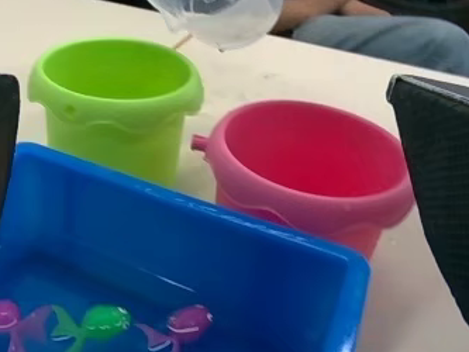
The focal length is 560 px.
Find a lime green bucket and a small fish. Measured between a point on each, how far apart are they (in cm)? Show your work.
Lime green bucket: at (124, 107), depth ≈ 32.8 cm
Small fish: at (106, 321), depth ≈ 28.3 cm
Difference in the image plane ≈ 11.1 cm
Depth difference = 32.8 − 28.3 = 4.5 cm
Distance = √(difference in the image plane² + depth difference²) = √(11.1² + 4.5²) = 12.0 cm
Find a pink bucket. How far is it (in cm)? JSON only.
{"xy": [306, 166], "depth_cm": 35.7}
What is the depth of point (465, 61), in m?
0.86
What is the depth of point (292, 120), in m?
0.35
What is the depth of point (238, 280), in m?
0.27
